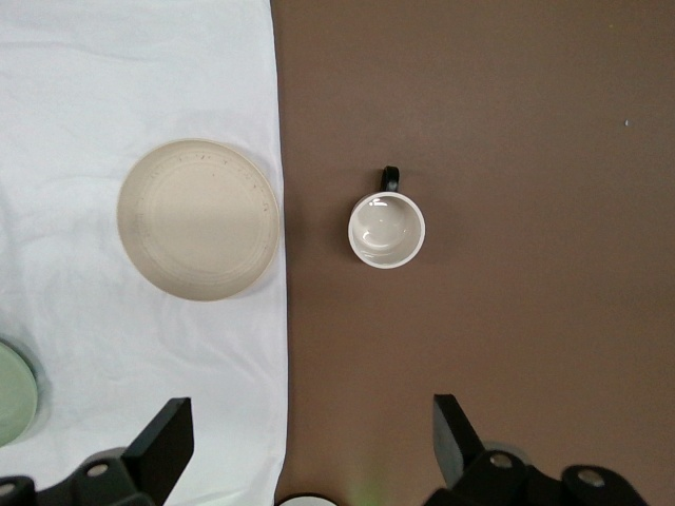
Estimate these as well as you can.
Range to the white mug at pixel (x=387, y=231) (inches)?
It's 23.2 inches away.
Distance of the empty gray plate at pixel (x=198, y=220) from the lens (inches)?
Looks like 22.9 inches.
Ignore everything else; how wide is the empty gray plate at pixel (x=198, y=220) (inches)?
roughly 8.9 inches
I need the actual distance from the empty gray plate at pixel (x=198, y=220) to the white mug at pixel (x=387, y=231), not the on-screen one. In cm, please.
27.1 centimetres or so.
